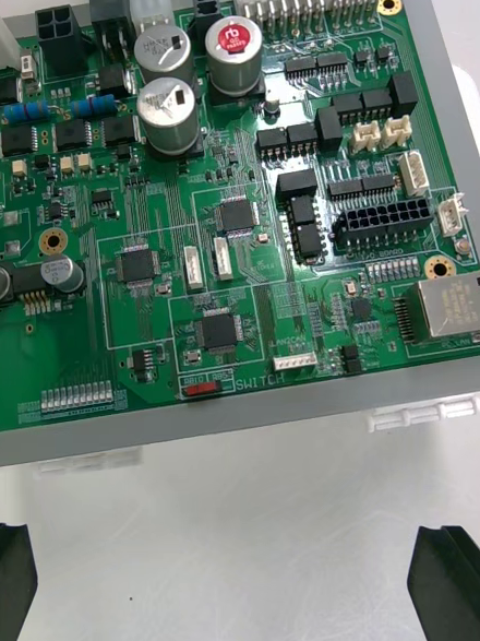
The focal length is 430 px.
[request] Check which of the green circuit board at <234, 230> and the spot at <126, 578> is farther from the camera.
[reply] the spot at <126, 578>
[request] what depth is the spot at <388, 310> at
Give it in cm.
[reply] 13 centimetres
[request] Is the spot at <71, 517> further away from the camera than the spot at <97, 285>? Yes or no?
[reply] yes
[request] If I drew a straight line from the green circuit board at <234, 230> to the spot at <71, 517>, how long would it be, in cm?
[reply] 23 centimetres
